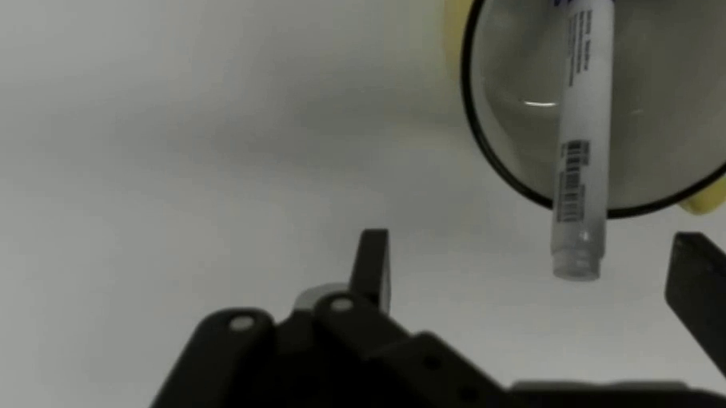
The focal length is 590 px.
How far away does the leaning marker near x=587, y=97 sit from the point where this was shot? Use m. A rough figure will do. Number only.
0.17
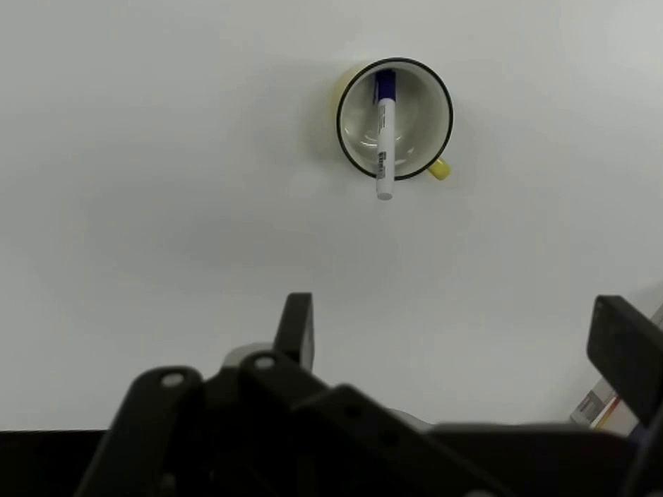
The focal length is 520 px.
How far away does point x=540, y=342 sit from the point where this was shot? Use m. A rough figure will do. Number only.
0.62
